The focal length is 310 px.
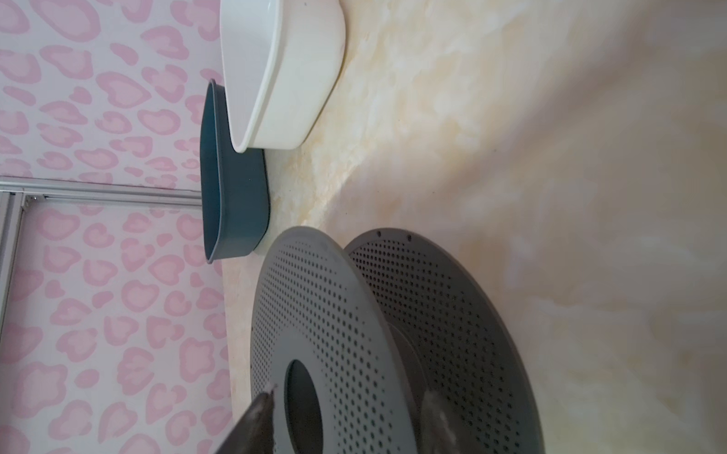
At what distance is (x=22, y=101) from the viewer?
1.583ft

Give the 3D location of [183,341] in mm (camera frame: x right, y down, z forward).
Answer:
(-415, 248, 676)

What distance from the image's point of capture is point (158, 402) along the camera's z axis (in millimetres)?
610

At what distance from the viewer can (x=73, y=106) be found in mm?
513

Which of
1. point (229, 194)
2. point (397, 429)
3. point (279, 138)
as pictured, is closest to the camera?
point (397, 429)

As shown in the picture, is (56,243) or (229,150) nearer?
(229,150)

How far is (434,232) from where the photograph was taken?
0.586 feet

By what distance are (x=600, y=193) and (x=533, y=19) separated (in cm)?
7.5

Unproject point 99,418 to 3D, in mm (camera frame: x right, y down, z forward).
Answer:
(-509, 346, 553)

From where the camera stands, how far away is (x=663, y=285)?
102 millimetres

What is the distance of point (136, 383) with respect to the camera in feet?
1.98

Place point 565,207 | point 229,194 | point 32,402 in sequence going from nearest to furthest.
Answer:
point 565,207, point 229,194, point 32,402

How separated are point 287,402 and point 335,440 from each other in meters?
0.04

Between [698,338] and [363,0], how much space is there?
0.26 meters

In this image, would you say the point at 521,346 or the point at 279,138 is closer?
the point at 521,346

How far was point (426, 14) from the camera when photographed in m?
0.19

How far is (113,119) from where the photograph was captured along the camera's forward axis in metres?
0.55

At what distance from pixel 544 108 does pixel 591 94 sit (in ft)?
0.05

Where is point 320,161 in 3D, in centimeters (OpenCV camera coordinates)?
(-4.3, -5.9, 29.7)

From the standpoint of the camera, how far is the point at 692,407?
0.10 m

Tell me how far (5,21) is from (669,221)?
27.28 inches

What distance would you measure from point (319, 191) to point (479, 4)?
184 mm

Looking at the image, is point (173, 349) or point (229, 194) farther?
point (173, 349)
